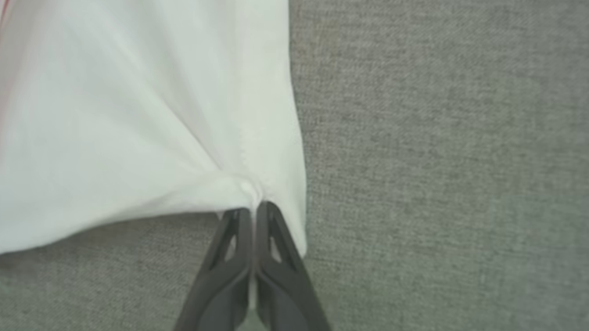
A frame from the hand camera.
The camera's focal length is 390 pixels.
[request] What is the direct line distance between the spot at [54, 271] and the spot at [309, 130]?
Options: 13.7 centimetres | 9.5 centimetres
[reply] 9.5 centimetres
[request] What distance separates the spot at [251, 15] from the spot at [504, 101]?
Options: 35.3 centimetres | 7.8 centimetres | 16.6 centimetres
[reply] 7.8 centimetres
[request] Need depth of the spot at [533, 292] from the camera.
Options: 6.9 centimetres | 10.8 centimetres
[reply] 10.8 centimetres
[request] Estimate depth: the spot at [54, 271].
Options: 5.8 centimetres | 11.5 centimetres
[reply] 11.5 centimetres
[request] How far is the spot at [533, 292] from the spot at [406, 84]?
Options: 4.2 centimetres | 6.5 centimetres | 10.1 centimetres
[reply] 6.5 centimetres
[request] What distance separates the spot at [352, 112] from the camera?
Options: 18.0 centimetres | 12.0 centimetres
[reply] 12.0 centimetres
[request] Need depth of the spot at [406, 84] from the camera.
Options: 12.1 centimetres | 7.4 centimetres
[reply] 12.1 centimetres
[request] What depth would a depth sensor at the camera report for the spot at [309, 130]?
Options: 19.2 centimetres | 11.9 centimetres
[reply] 11.9 centimetres
